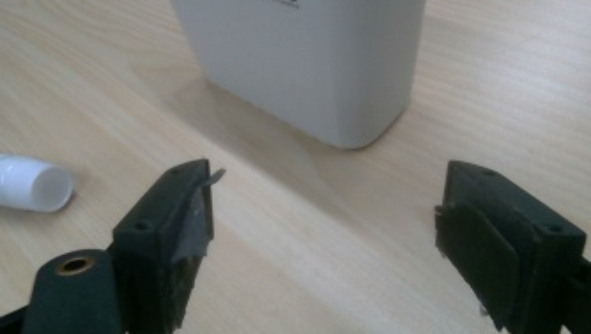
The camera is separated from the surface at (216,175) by 0.218 m.
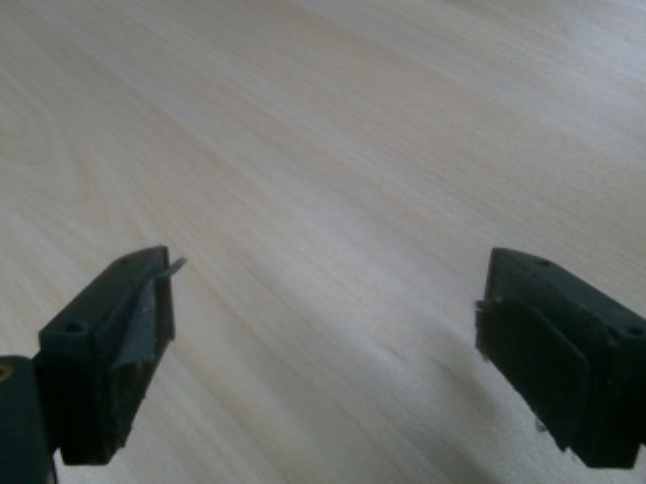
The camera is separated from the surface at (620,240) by 0.135 m.
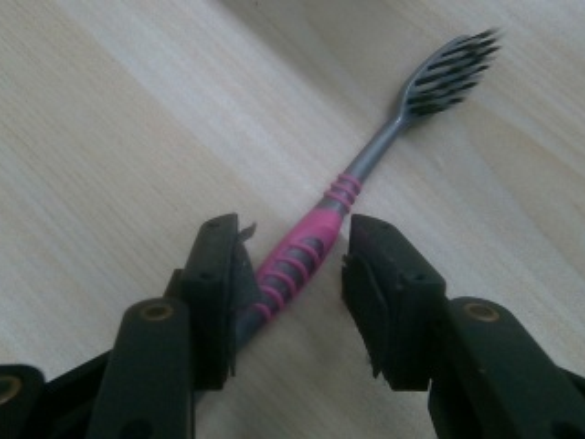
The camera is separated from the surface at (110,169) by 0.120 m.
